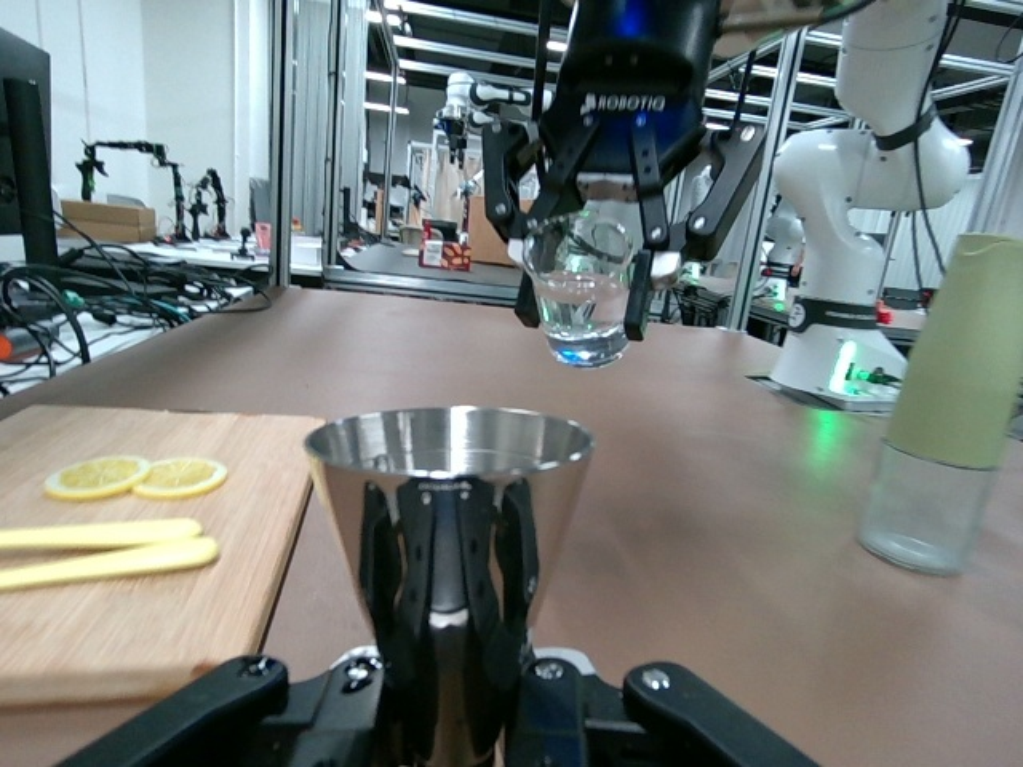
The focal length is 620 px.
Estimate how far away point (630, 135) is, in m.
0.321
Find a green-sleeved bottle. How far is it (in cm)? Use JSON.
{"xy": [953, 400], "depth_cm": 40.9}
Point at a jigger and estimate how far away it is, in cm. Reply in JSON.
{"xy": [449, 481], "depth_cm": 9.0}
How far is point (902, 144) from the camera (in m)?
0.730
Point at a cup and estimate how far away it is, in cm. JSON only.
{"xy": [585, 302], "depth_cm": 30.3}
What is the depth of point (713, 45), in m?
0.311
